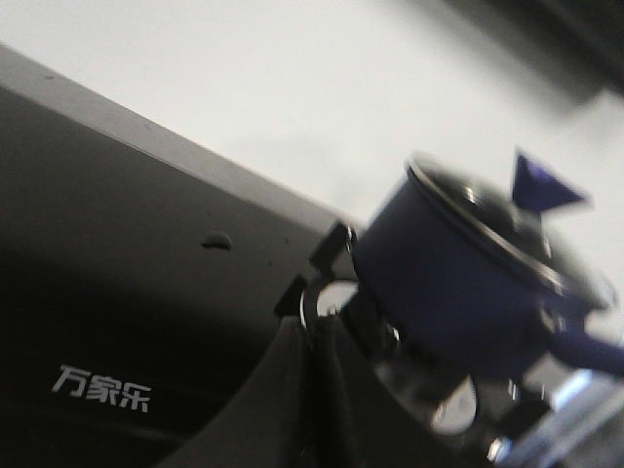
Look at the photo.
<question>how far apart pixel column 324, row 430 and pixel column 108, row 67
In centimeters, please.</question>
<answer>50.2 cm</answer>
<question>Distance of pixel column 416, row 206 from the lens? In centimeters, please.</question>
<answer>30.4 cm</answer>
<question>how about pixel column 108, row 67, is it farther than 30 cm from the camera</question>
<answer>yes</answer>
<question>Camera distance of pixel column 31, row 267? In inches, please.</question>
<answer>11.0 in</answer>
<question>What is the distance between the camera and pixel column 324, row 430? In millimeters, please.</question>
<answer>75 mm</answer>
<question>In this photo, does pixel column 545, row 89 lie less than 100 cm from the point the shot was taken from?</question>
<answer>yes</answer>
